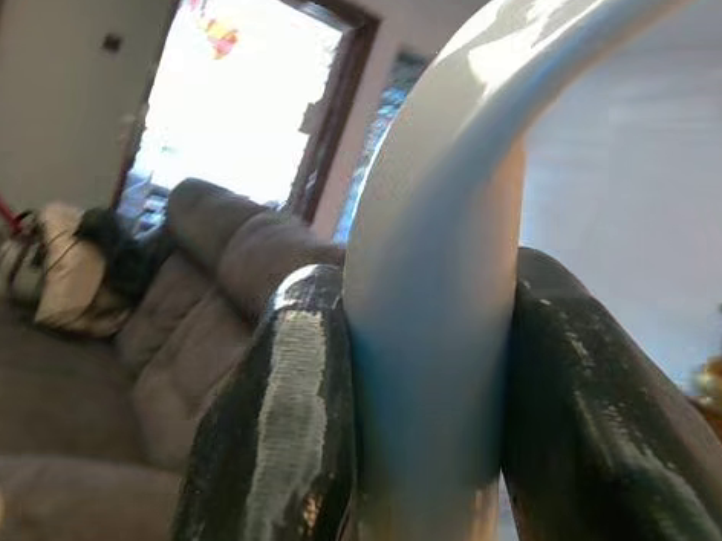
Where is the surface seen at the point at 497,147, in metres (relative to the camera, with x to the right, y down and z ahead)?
(0.014, -0.013, 0.066)

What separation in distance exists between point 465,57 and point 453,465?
0.050m

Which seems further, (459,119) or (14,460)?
(14,460)

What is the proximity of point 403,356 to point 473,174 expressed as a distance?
0.074 feet

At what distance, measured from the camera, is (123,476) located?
87.8 centimetres

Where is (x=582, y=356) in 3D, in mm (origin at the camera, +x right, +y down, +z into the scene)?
(23, 9, 67)

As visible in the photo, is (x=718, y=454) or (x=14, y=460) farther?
(x=14, y=460)

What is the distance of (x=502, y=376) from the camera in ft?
0.254

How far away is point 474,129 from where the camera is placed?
6.6cm

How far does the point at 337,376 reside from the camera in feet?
0.213

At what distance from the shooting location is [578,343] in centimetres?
6.9

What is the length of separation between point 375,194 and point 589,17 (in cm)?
2.9

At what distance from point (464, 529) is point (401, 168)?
0.049m

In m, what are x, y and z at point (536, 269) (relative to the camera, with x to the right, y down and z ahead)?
(0.023, 0.000, 0.082)

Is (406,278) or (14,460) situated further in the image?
(14,460)

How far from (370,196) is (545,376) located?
29 millimetres

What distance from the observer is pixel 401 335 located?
0.073m

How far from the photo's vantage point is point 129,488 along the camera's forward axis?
86.3 cm

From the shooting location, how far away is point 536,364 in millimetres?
72

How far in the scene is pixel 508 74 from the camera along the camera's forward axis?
0.065 meters
